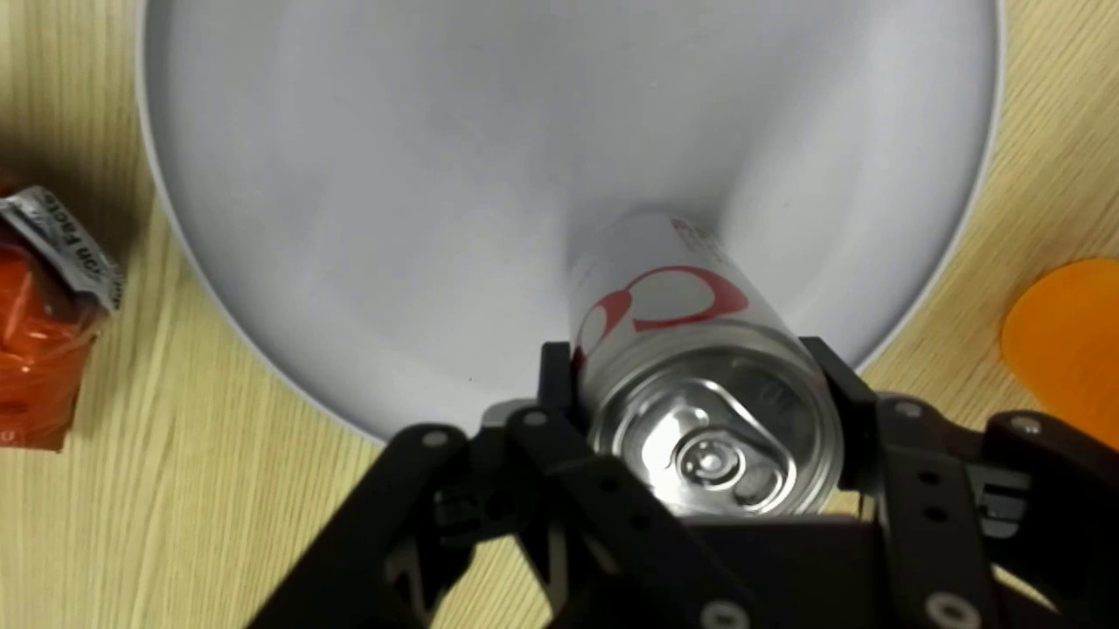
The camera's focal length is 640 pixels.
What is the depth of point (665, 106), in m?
0.208
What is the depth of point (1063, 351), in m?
0.224
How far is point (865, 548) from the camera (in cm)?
8.8
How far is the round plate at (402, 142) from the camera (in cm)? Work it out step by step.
Real size ≈ 26.3 cm
Edge pixels: (171, 219), (964, 219)
Size in pixels = 964 − 171 = 793 px
Depth = focal length × real size ÷ size in pixels = 640 × 26.3 ÷ 793 = 21.2 cm
